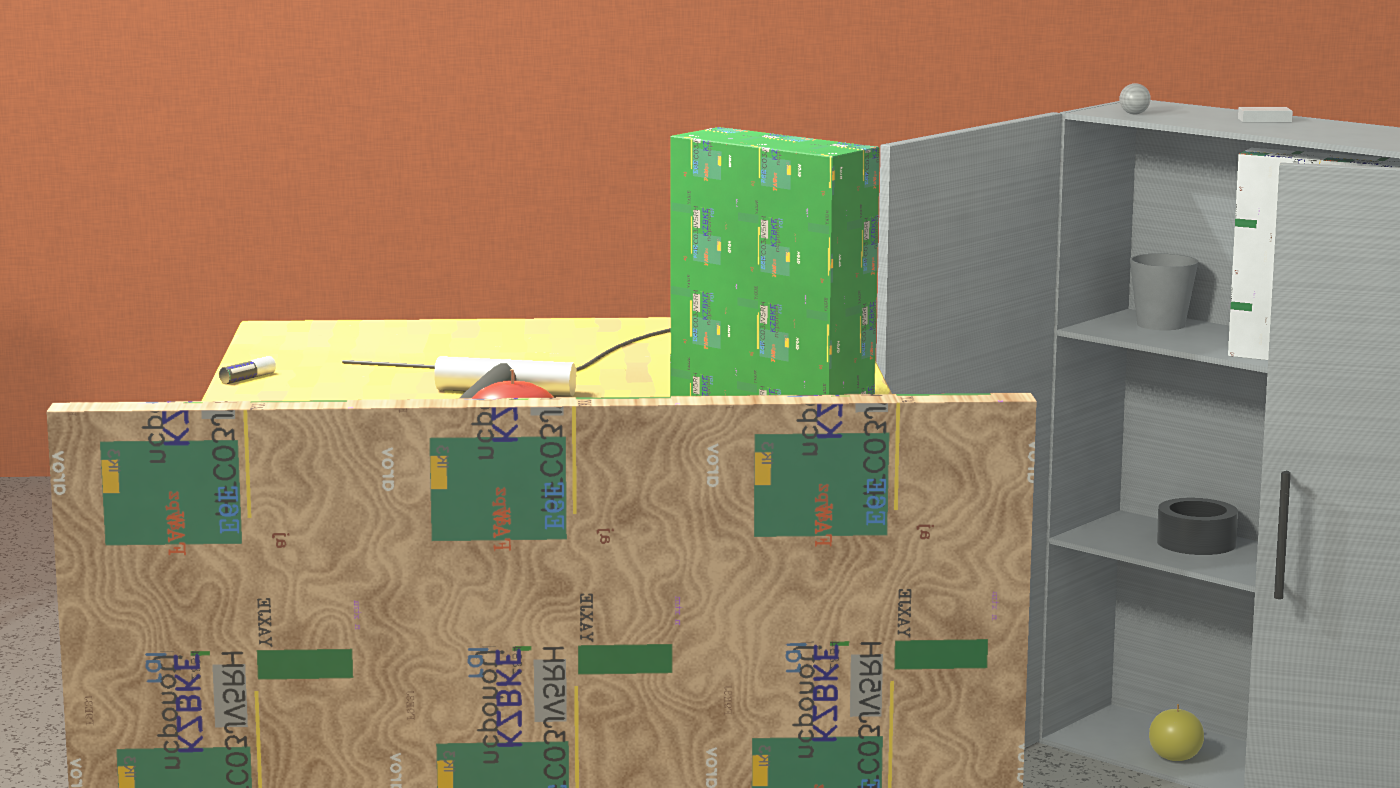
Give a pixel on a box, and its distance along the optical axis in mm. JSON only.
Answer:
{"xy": [772, 264], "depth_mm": 2039}

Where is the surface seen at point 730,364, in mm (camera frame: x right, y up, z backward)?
(24, 23, -2084)

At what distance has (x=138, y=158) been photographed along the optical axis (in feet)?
15.868

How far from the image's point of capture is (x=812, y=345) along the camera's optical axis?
6.658 feet

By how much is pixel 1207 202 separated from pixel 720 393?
5.363 feet

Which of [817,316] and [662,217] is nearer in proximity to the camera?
[817,316]

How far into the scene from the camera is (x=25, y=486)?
16.090 ft

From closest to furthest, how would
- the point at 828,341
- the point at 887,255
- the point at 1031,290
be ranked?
the point at 828,341 → the point at 887,255 → the point at 1031,290

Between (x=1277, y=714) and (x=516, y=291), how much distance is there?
2066 mm

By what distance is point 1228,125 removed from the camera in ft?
11.106

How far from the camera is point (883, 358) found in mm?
3285

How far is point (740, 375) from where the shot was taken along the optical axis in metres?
2.080

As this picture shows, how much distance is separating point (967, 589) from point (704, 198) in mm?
570

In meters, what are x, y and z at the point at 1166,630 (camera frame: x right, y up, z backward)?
(0.649, -0.329, -3.740)

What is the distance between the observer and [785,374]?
205.1 cm

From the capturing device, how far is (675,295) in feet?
6.910

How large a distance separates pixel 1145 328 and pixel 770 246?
1.620 meters

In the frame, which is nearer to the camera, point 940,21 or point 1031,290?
point 1031,290
